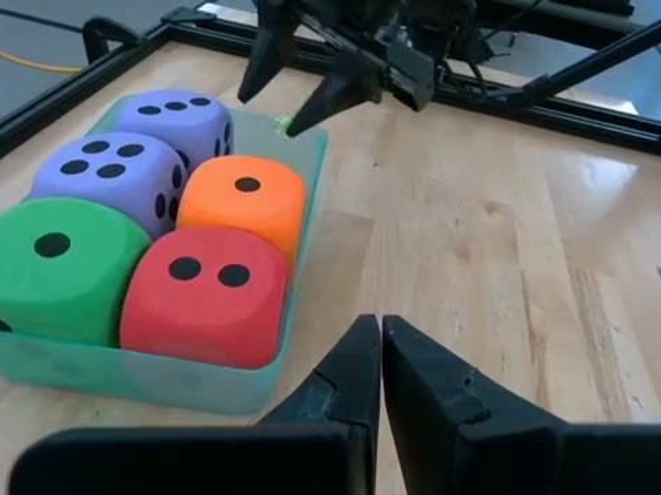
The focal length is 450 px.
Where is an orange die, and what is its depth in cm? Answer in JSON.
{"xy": [244, 190], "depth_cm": 29.4}
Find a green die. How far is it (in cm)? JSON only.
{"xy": [46, 261], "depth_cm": 22.1}
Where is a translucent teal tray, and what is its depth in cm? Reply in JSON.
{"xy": [39, 362], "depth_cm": 23.4}
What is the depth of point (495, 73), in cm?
67.7
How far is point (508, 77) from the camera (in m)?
0.67
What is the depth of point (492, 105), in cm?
60.7
